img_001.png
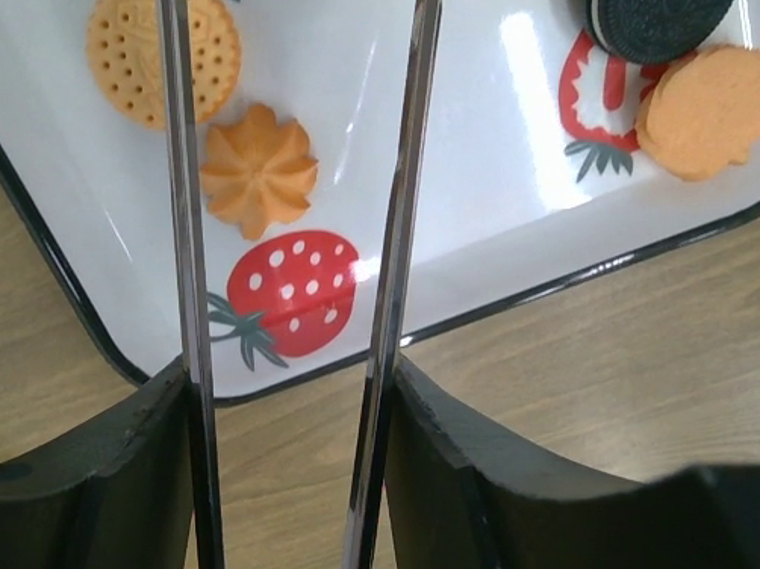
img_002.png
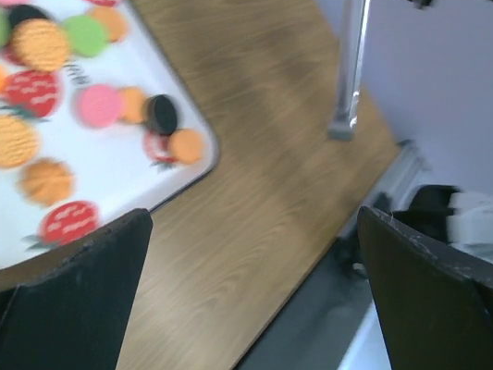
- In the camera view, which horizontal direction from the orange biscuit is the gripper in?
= right
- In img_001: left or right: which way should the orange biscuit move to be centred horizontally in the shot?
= right
